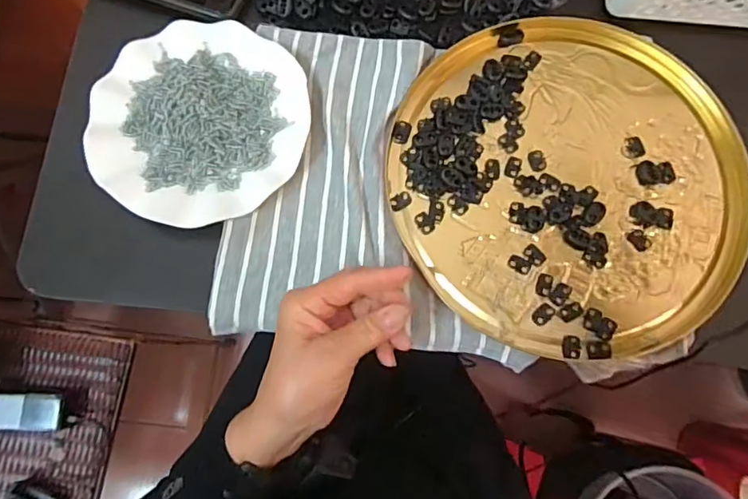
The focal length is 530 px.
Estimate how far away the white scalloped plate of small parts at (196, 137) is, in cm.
45.6
